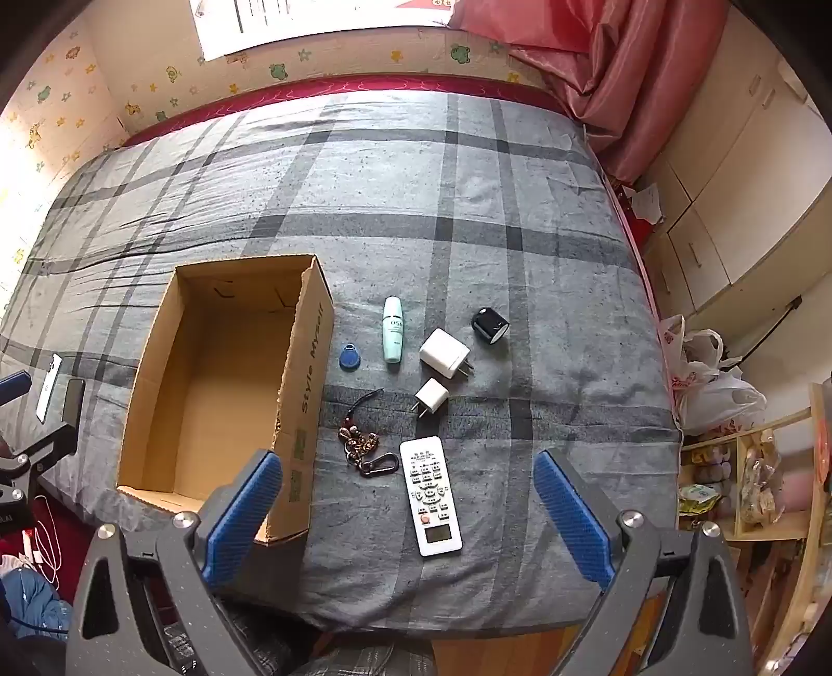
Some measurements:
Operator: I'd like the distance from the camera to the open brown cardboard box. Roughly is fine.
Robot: About 38 cm
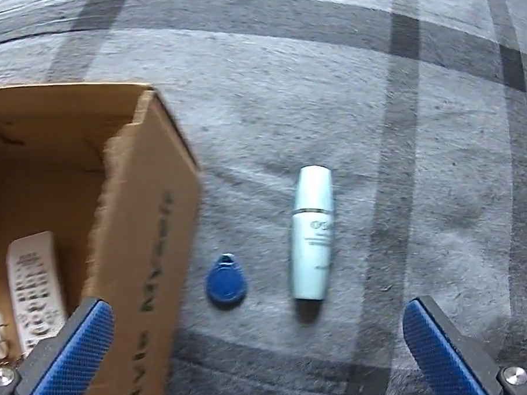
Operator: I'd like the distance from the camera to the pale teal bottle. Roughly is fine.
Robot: About 22 cm
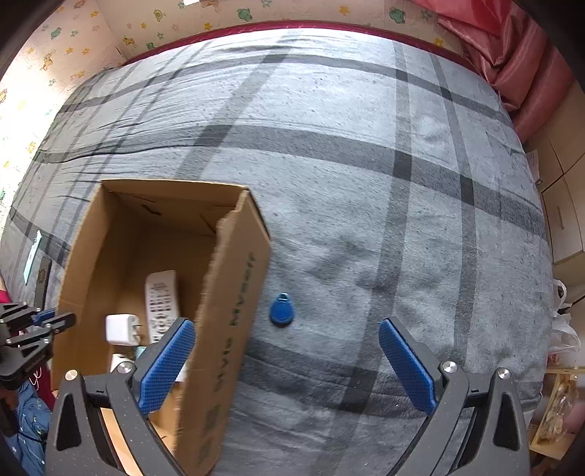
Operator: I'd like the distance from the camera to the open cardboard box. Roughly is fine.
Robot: About 16 cm
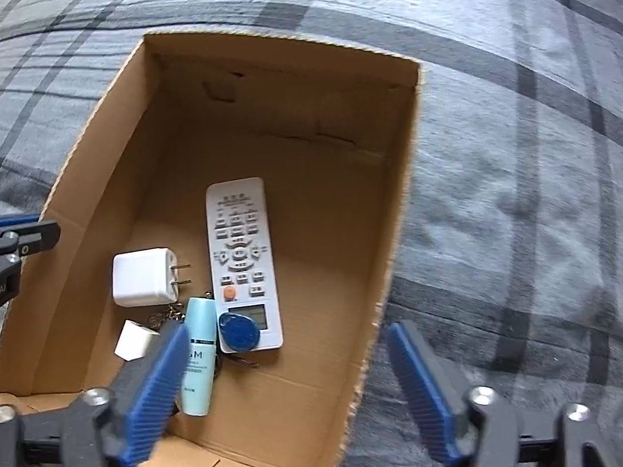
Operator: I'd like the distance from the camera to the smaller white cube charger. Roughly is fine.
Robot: About 24 cm
